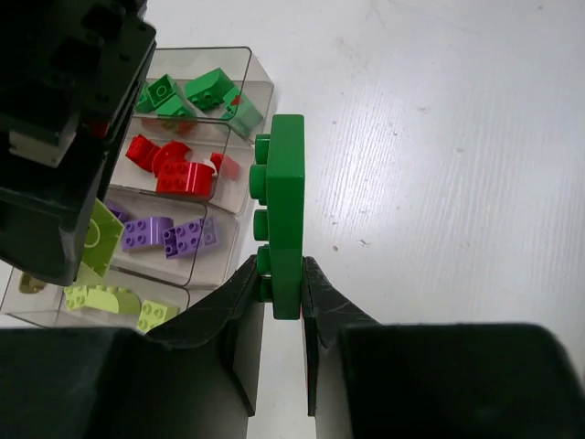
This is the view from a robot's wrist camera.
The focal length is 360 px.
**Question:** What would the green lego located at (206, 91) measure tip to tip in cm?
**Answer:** 5.1

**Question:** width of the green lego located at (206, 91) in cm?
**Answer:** 3.6

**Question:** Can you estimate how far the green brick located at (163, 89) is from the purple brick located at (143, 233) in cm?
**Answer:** 17.5

